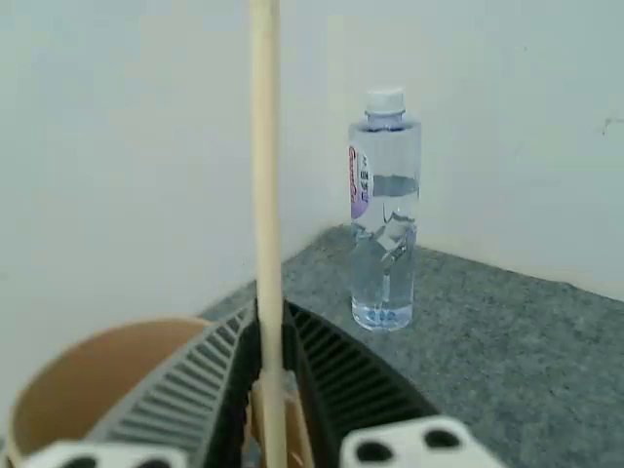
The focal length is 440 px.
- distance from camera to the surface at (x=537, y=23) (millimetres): 429
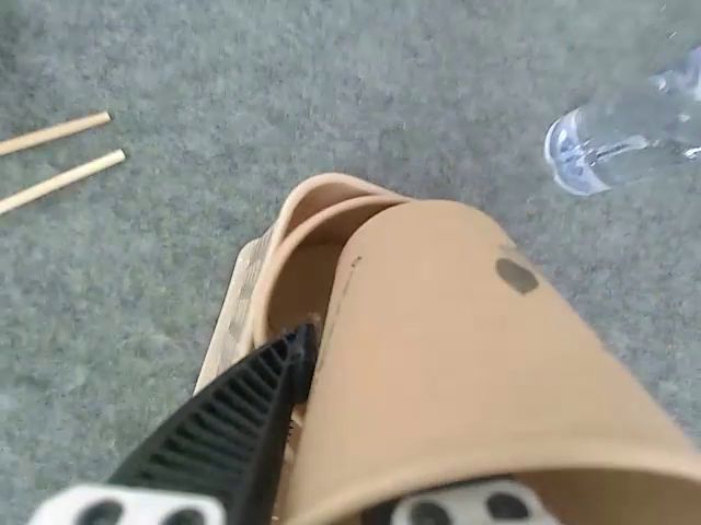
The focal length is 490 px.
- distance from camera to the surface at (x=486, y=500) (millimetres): 74
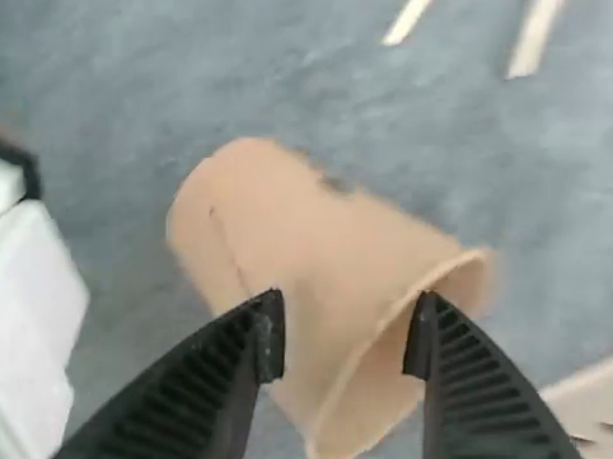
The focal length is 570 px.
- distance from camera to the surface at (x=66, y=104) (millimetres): 193
